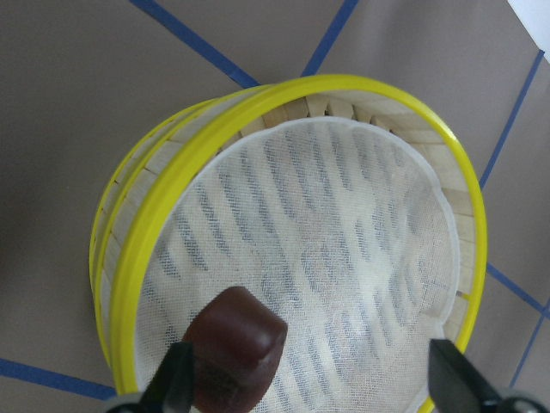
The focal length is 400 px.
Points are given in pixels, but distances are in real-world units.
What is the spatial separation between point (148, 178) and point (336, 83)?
9.7cm

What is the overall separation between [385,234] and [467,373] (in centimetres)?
14.1

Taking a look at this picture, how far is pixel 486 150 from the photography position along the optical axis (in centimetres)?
42.4

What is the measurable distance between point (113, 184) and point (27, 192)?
51 millimetres

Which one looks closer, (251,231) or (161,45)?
(251,231)

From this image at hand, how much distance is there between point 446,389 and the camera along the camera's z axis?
5.14 inches

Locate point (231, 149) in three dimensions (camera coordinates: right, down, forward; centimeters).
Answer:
(-2.3, -2.8, 19.4)

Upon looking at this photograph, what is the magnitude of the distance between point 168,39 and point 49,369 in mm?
227

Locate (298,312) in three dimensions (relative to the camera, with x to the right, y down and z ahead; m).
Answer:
(0.012, 0.063, 0.235)

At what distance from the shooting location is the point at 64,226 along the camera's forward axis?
0.247m

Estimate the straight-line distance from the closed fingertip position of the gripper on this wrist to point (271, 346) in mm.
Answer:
16

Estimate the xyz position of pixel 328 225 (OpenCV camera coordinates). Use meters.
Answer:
(0.030, 0.012, 0.235)

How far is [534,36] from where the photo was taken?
42.9 centimetres

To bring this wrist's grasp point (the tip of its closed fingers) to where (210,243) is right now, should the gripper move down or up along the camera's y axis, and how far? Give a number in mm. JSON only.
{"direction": "up", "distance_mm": 40}

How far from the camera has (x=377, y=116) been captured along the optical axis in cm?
22.5

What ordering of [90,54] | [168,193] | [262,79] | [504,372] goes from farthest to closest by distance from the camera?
[504,372] > [262,79] > [90,54] > [168,193]

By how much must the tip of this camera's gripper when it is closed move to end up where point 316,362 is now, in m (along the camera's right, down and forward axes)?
(0.012, 0.039, 0.086)

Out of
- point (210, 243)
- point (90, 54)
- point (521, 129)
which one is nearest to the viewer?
point (210, 243)

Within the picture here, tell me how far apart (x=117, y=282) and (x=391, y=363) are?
19.9 centimetres

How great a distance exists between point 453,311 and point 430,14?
0.854 feet

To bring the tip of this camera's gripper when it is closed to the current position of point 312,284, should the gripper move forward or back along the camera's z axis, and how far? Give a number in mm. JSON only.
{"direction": "forward", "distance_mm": 76}

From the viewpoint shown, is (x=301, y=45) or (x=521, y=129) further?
(x=521, y=129)

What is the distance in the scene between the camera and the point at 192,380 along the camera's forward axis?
0.146 metres

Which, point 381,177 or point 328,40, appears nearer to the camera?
point 381,177

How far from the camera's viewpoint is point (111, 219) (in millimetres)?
187

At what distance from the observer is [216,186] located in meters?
0.197

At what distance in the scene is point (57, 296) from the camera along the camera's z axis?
0.823 feet
